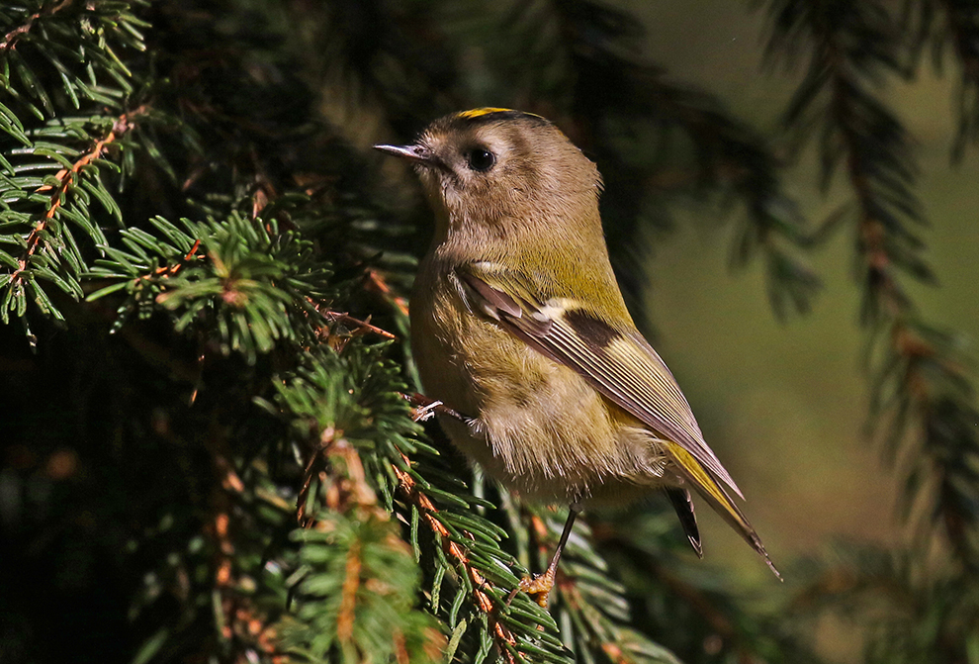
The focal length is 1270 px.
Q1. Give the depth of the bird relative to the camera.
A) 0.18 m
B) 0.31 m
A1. A)

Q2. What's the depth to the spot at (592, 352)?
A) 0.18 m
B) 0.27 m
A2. A)

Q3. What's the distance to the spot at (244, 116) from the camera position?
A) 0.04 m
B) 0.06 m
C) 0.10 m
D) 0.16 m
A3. D)

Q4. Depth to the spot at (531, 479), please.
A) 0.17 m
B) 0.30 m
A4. A)

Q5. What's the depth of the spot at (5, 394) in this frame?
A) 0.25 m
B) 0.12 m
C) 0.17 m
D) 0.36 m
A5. C)

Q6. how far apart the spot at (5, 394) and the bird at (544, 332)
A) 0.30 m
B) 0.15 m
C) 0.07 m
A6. C)

